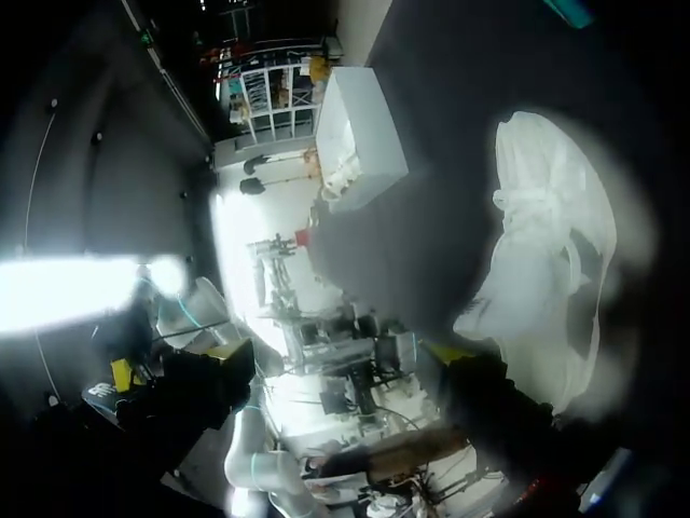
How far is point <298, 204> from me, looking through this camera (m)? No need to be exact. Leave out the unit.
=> 4.67
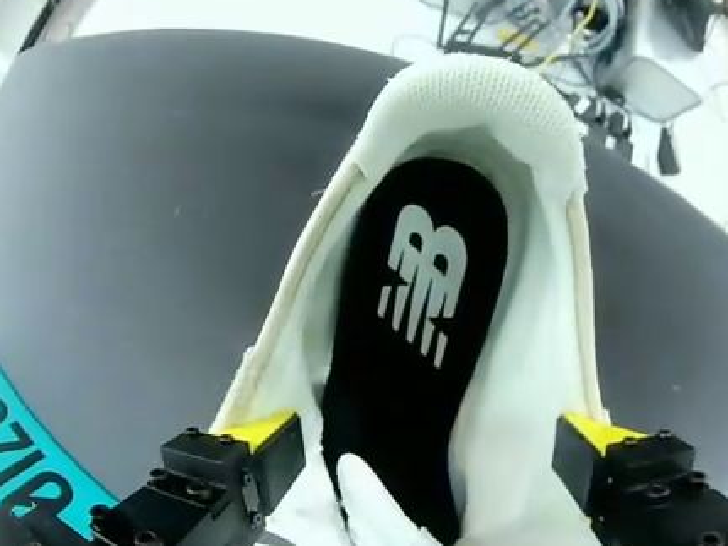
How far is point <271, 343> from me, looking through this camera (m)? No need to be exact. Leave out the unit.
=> 0.09
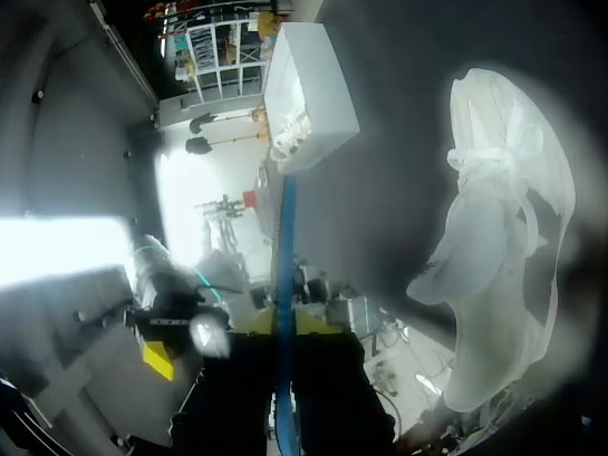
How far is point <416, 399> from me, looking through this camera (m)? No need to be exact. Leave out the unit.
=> 1.48
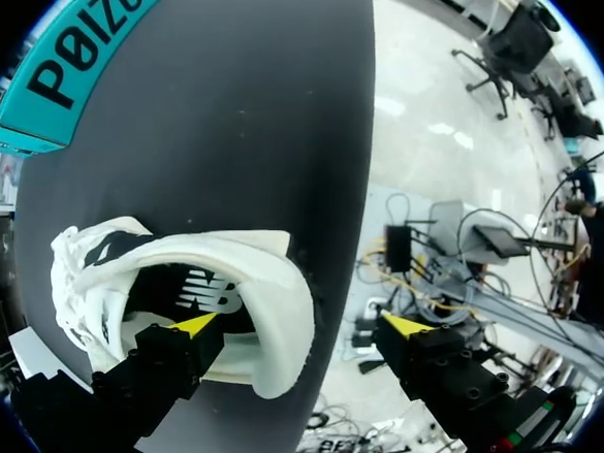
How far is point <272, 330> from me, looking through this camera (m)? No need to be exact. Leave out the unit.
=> 0.08
